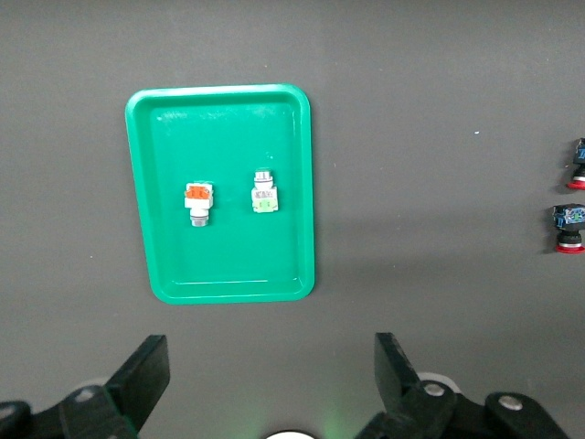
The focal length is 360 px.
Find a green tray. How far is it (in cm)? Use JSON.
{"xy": [210, 134], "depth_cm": 53.6}
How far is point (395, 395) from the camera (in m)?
0.119
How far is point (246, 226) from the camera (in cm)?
57.2
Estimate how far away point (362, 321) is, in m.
0.618
